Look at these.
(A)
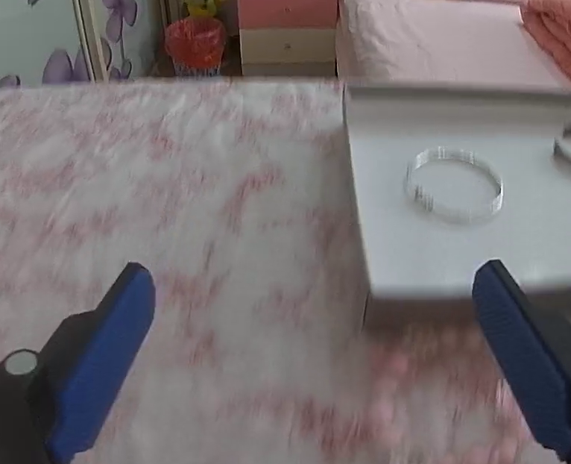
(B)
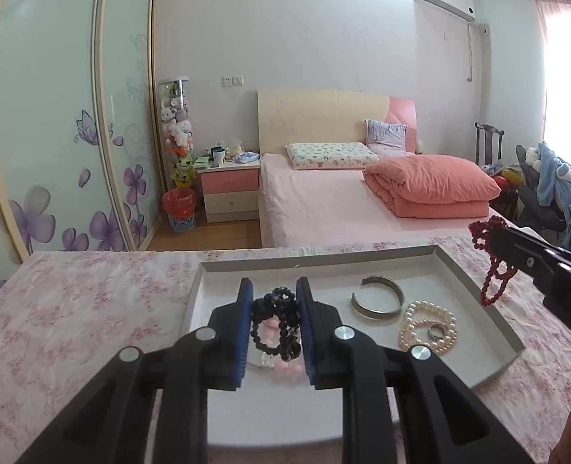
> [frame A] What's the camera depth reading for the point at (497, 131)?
About 342 mm.
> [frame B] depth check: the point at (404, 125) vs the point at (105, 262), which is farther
the point at (404, 125)
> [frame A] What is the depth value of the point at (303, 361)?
I'd estimate 215 mm.
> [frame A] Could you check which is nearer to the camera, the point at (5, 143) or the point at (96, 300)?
The point at (96, 300) is the nearer one.
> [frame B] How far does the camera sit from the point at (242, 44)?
Around 1631 mm.
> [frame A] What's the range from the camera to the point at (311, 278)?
Estimated at 251 mm.
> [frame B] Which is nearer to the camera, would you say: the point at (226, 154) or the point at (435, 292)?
It looks like the point at (435, 292) is nearer.
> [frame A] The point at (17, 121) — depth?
Its depth is about 389 mm.
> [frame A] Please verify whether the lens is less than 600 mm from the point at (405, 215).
yes
